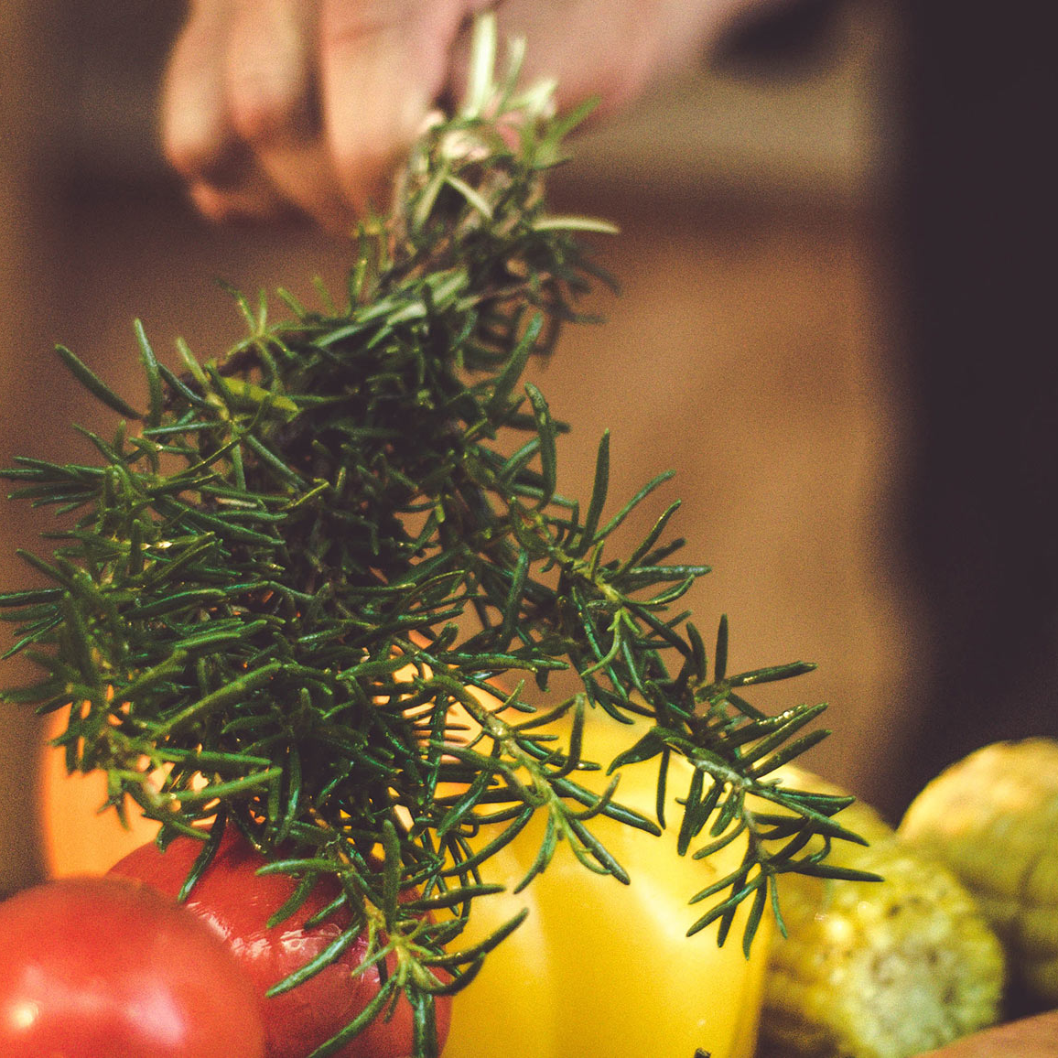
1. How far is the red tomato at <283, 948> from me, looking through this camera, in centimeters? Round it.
Estimated at 30 cm.
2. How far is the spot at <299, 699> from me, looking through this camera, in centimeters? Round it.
Estimated at 29 cm.
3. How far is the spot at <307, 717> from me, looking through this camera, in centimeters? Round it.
Estimated at 30 cm.
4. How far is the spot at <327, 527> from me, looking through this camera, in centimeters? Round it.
Estimated at 35 cm.
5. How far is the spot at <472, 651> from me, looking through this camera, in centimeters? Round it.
Estimated at 32 cm.
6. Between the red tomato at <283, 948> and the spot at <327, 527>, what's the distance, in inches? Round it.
Straight line: 4 in.
